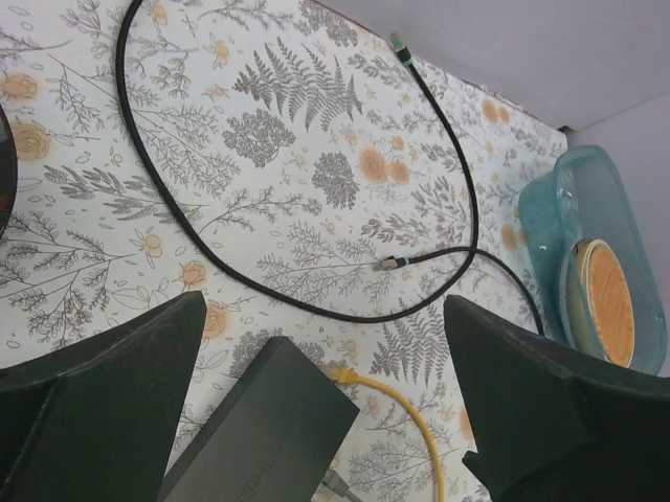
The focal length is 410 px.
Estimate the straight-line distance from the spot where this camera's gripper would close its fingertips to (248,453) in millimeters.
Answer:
200

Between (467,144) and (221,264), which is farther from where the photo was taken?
(467,144)

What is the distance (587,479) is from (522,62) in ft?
2.189

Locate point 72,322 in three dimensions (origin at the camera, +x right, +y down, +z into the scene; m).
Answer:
(-0.169, 0.045, 0.270)

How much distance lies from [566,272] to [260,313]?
0.475 metres

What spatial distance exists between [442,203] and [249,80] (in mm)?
276

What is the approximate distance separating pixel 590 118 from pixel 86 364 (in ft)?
3.040

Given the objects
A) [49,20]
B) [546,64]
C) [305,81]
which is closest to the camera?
[49,20]

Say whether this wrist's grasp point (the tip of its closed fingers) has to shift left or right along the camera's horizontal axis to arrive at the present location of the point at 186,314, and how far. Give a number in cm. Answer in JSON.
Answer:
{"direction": "left", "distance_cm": 4.4}

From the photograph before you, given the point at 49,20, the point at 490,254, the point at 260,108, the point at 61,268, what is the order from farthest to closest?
the point at 490,254
the point at 260,108
the point at 49,20
the point at 61,268

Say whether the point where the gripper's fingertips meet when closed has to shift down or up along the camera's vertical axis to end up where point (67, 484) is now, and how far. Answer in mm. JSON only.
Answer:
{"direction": "down", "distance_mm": 25}

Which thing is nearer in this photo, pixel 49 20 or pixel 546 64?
pixel 49 20

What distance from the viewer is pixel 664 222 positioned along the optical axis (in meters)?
0.691

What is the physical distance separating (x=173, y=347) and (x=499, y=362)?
0.091 meters

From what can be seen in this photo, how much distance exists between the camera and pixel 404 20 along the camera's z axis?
50.9cm

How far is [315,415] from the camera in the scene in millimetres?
331

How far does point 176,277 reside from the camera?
314 mm

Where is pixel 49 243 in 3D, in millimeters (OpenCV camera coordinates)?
(-185, -8, 271)

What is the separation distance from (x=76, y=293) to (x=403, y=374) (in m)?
0.308

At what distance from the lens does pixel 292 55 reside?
0.424 m

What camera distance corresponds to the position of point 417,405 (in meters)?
0.432

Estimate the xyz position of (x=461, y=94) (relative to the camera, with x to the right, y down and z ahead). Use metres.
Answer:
(0.196, -0.233, 0.595)

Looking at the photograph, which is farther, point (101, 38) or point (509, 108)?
point (509, 108)

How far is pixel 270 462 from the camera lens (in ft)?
0.994

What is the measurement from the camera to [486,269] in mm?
548

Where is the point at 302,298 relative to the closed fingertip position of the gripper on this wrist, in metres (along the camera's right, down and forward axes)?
(-0.021, 0.022, 0.226)

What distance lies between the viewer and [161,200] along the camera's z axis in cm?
31.9
